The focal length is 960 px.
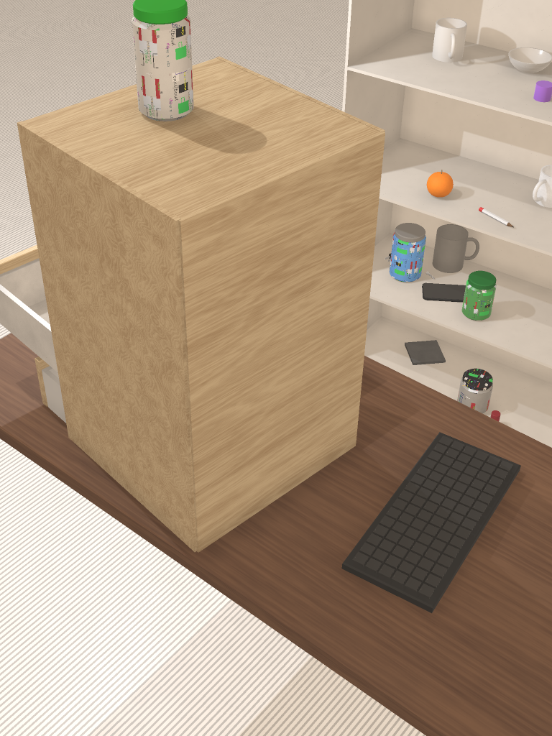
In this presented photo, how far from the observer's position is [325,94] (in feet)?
14.29

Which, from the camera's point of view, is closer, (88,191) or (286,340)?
(88,191)

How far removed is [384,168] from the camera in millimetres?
2513

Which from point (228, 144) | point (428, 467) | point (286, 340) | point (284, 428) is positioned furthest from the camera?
point (428, 467)

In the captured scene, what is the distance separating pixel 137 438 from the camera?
4.151 feet

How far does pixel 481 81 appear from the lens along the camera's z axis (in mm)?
2204

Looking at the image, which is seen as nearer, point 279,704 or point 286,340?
point 286,340

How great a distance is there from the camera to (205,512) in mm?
1251

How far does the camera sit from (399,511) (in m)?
1.33

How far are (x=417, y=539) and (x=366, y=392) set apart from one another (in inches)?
12.59

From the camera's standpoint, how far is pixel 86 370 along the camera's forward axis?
1.29 m

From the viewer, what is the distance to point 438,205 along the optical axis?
236.7cm

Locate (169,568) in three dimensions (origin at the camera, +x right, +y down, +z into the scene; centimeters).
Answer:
(-24.8, 46.9, 225.9)

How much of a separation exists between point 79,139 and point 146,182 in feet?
0.43

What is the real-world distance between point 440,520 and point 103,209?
0.62 metres

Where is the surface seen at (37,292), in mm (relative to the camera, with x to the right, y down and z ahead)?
(-377, -120, 1523)

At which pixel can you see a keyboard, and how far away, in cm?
(432, 521), 131.3 cm

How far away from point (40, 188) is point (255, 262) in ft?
0.95
